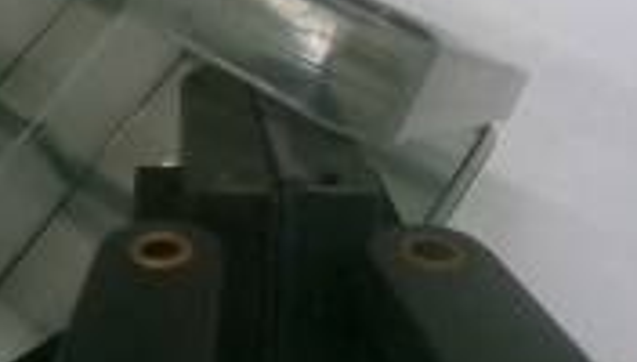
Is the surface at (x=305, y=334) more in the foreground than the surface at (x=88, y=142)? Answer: yes
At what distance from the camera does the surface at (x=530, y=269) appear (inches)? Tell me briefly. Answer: Close to 8.9 inches.
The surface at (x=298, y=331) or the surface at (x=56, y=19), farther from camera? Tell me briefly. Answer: Farther: the surface at (x=56, y=19)
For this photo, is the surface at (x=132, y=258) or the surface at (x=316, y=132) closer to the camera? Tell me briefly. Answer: The surface at (x=132, y=258) is closer.
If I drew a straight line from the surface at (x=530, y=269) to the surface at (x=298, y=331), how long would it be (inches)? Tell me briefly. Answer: approx 6.1 inches
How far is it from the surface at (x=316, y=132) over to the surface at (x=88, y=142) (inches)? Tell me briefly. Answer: That's roughly 5.9 inches.
